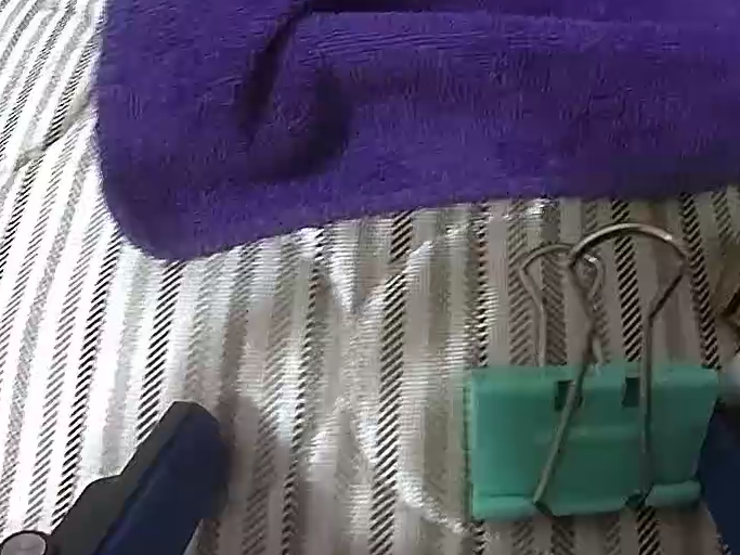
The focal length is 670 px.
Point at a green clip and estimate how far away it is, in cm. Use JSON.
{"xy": [576, 438], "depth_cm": 10.8}
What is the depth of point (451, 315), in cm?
12.8
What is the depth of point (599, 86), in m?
0.121
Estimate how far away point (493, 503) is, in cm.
10.6
